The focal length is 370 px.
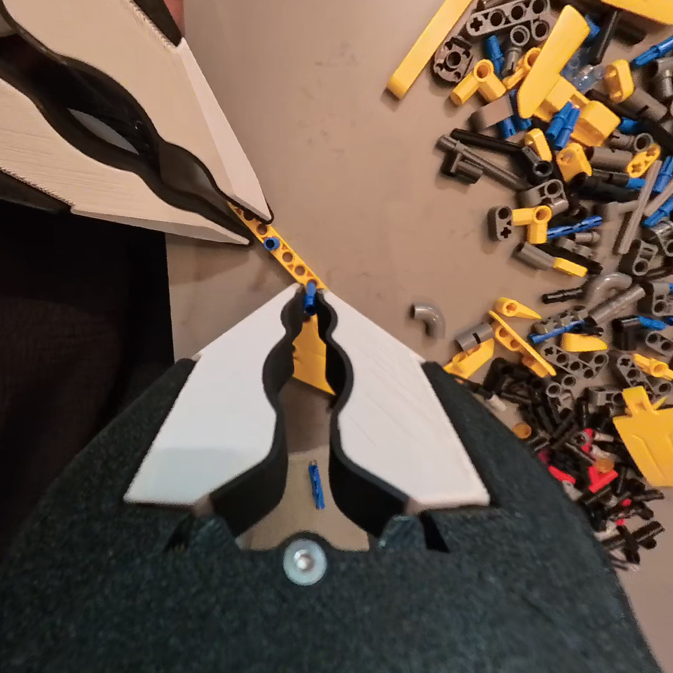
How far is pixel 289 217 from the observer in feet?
0.539

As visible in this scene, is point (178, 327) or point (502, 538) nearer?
point (502, 538)

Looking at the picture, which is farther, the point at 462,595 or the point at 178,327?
the point at 178,327

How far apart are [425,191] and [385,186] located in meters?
0.018

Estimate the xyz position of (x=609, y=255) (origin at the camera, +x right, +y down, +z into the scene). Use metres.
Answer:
(0.124, -0.037, 0.177)

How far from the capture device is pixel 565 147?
0.159 meters

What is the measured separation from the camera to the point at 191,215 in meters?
0.132

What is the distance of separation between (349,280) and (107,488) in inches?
5.11

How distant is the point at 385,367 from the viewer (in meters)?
0.095

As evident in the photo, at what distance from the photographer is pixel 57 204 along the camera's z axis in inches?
4.47

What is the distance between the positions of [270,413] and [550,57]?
17.1 centimetres

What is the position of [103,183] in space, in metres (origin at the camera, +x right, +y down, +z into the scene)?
(-0.075, -0.050, 0.115)

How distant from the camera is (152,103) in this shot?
10.5 cm

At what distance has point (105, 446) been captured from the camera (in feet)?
0.233

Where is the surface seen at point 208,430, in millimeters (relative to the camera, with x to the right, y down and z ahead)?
(-27, 19, 76)

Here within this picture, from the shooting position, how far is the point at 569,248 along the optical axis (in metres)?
0.169

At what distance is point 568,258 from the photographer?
0.568 feet

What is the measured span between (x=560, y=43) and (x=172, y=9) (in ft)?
0.465

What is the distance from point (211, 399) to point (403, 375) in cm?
4.6

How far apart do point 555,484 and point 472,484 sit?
15 millimetres
